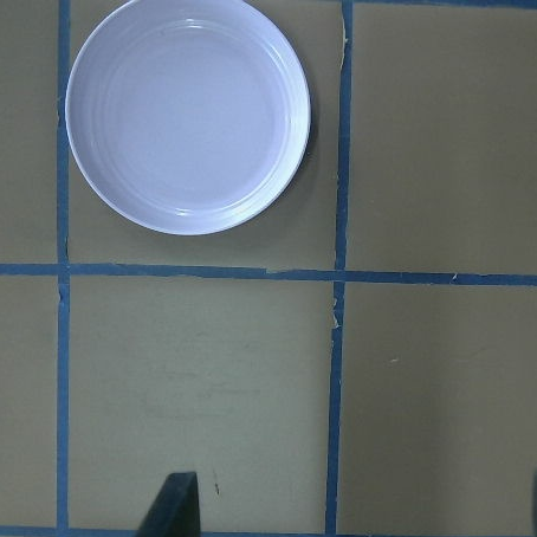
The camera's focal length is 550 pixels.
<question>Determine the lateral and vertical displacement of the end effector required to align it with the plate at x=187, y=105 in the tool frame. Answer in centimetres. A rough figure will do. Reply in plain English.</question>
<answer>The gripper should go 13 cm to the left and 18 cm up.</answer>
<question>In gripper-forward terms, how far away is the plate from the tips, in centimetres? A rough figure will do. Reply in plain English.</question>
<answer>Estimated 33 cm.</answer>
